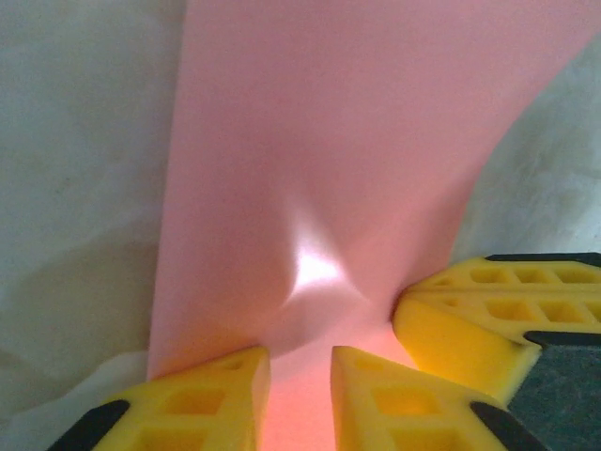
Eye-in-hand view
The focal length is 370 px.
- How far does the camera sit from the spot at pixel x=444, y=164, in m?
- 0.109 m.
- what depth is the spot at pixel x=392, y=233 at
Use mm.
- 105 mm.
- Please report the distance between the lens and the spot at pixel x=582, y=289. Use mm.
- 104 mm.
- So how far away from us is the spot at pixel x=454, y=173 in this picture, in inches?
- 4.5 in.
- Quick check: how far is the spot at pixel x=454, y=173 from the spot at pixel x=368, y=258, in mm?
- 40 mm.
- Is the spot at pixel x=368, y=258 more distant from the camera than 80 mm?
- Yes.
